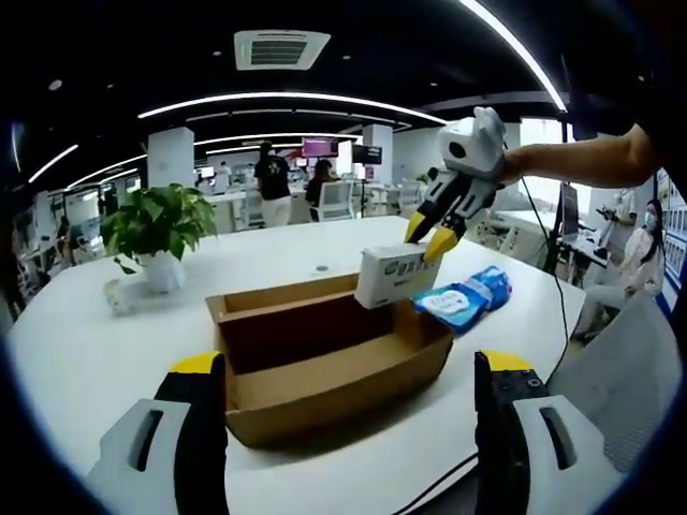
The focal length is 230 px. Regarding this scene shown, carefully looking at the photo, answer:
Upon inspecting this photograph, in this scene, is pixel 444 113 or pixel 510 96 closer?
pixel 510 96

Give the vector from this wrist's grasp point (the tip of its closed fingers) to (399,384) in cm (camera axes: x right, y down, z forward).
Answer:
(6.1, 10.5, 11.3)

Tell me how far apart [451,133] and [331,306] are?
290 mm

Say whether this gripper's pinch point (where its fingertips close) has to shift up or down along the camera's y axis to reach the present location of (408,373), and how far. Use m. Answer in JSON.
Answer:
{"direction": "down", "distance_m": 0.090}

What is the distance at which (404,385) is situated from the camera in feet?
0.799

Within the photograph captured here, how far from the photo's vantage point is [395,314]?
37.9 centimetres

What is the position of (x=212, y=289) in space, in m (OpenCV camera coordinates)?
(-0.371, 0.091, 0.519)

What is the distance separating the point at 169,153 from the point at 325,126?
4.603 meters

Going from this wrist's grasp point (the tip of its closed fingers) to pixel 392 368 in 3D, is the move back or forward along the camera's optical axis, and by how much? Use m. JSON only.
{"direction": "forward", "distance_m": 0.091}

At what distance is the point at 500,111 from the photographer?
3.558 m

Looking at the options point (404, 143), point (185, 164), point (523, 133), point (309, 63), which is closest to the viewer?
point (309, 63)

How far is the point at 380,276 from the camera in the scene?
0.760 ft

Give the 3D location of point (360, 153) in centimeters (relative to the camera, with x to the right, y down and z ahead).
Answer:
(15.8, -182.2, 381.2)

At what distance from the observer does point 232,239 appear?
93.4 centimetres

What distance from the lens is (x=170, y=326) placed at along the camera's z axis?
355 millimetres

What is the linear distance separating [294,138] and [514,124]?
5.985 meters

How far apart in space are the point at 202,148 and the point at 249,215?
432.7 cm

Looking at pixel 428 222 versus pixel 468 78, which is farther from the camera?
pixel 468 78

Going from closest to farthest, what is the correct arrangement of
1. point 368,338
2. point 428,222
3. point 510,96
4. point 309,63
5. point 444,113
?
1. point 428,222
2. point 368,338
3. point 309,63
4. point 510,96
5. point 444,113

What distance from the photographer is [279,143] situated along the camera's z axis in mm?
5917

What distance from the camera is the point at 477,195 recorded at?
0.775 ft

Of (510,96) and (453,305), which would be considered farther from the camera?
(510,96)

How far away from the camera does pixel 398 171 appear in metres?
6.905

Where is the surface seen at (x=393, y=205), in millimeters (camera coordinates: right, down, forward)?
(846, -998, 4447)

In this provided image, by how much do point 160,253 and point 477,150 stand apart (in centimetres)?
67.2

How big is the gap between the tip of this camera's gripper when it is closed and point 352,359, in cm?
23.3

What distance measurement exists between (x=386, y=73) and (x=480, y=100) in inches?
78.76
